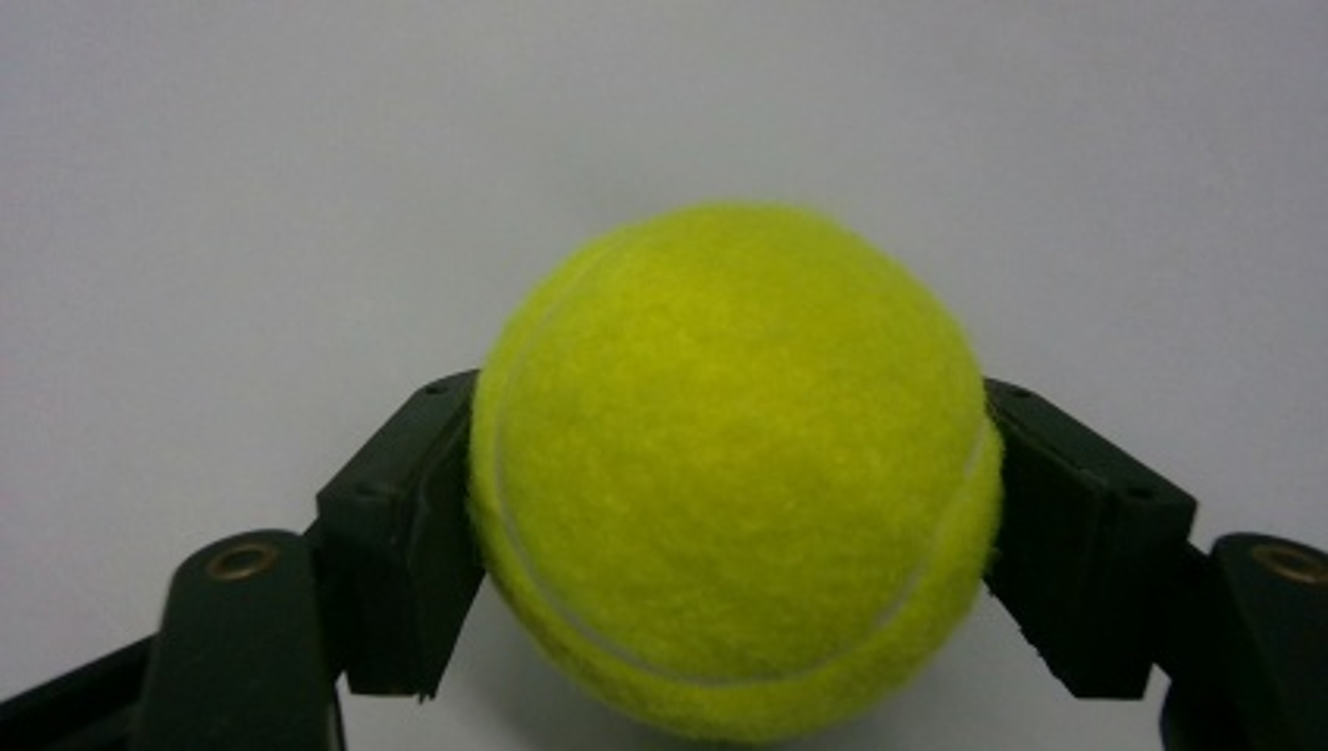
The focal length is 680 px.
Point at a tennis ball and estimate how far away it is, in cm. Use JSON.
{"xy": [734, 442], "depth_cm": 6.5}
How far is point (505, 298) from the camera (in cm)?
13.9
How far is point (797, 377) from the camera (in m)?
0.067
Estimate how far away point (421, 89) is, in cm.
15.8
